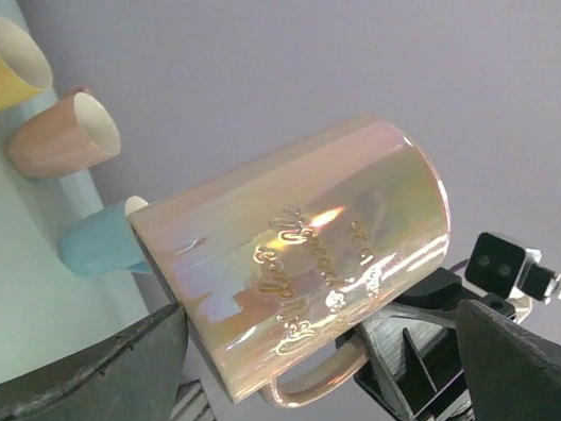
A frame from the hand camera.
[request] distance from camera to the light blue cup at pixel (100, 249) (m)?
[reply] The depth is 0.566 m.
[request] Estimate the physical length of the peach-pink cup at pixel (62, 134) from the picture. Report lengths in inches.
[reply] close to 5.1 in
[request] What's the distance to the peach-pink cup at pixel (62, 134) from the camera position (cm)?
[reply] Looks like 53.2 cm.
